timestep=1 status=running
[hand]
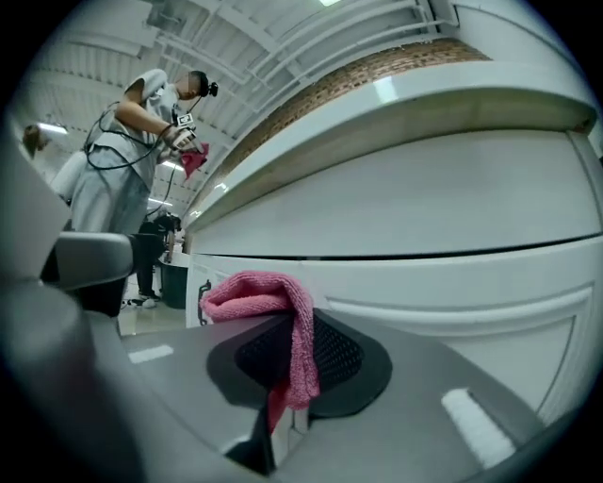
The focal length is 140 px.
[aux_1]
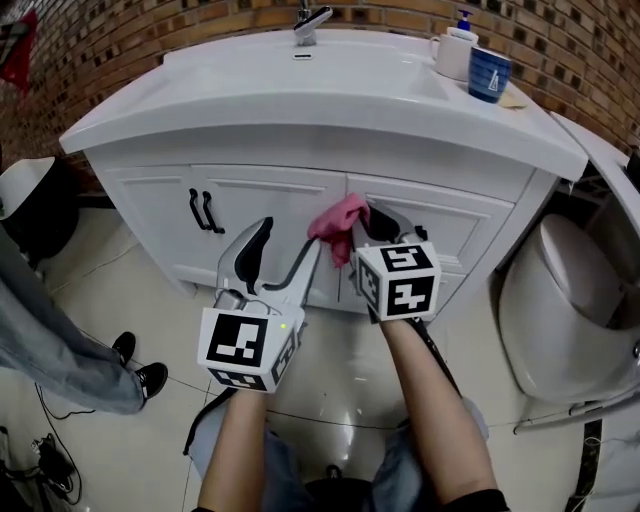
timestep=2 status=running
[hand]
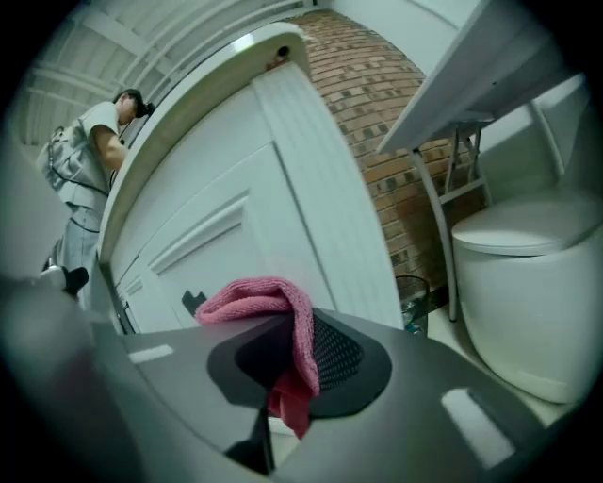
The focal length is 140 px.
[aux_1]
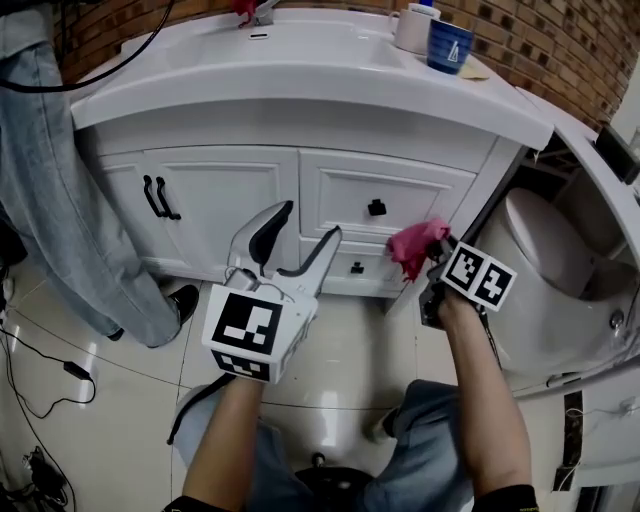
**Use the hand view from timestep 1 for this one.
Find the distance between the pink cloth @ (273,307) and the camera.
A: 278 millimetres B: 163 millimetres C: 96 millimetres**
C

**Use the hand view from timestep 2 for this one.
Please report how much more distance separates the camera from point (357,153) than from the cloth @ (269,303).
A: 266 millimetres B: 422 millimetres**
B

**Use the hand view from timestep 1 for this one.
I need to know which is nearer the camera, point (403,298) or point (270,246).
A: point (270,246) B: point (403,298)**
B

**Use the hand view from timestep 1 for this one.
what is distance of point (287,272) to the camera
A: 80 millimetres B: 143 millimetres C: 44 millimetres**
B

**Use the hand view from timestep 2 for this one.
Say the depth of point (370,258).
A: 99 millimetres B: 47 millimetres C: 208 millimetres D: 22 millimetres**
A

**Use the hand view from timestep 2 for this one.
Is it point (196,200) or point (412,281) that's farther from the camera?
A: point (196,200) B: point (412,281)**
B

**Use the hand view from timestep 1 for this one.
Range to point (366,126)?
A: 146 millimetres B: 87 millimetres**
B

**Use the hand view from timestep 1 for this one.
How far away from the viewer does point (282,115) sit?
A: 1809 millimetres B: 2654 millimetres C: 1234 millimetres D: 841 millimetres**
C

